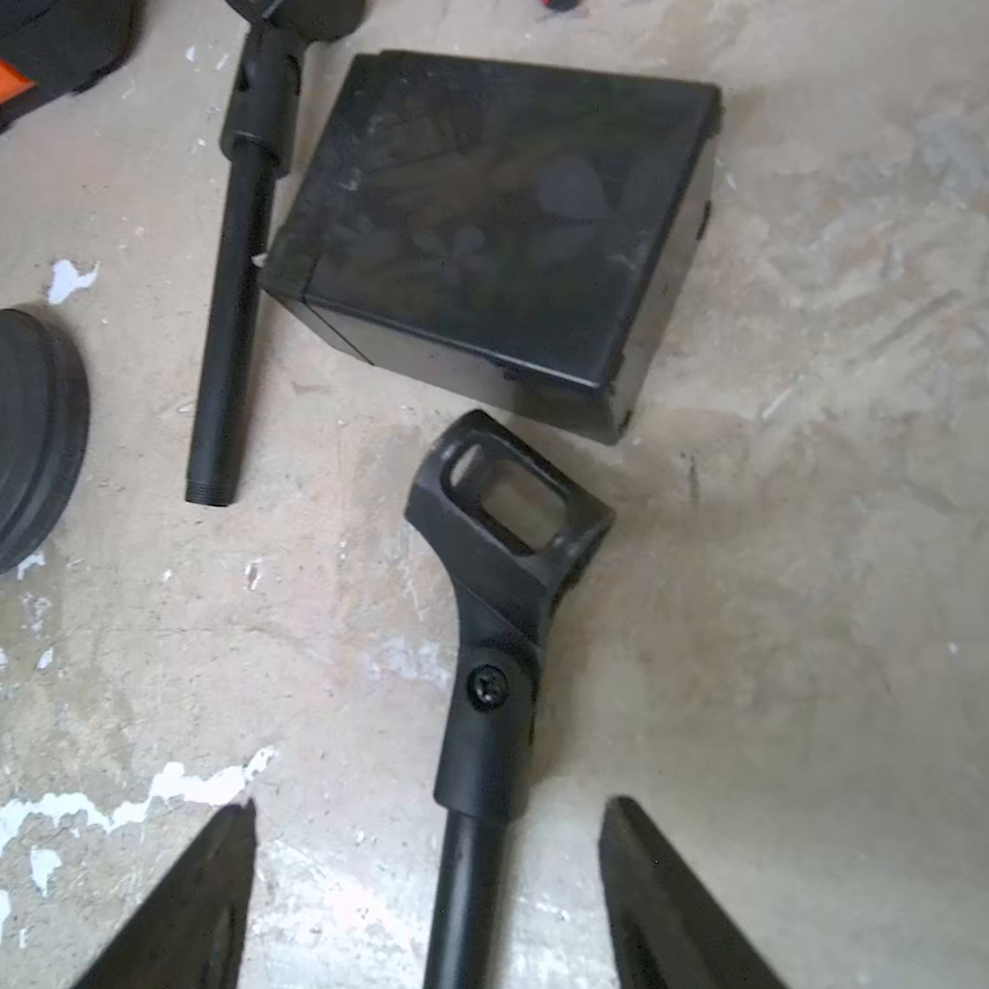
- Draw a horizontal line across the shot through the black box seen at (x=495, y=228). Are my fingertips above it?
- No
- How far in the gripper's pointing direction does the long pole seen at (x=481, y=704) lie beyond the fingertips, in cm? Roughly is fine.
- 5 cm
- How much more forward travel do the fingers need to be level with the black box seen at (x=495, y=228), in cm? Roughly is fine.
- 9 cm
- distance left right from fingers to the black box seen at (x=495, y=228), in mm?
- Right: 16 mm
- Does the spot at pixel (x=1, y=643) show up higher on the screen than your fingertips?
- Yes
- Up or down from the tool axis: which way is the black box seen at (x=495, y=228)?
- Up
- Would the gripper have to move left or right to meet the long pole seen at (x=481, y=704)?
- Right
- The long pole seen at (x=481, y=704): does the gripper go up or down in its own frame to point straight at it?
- Down
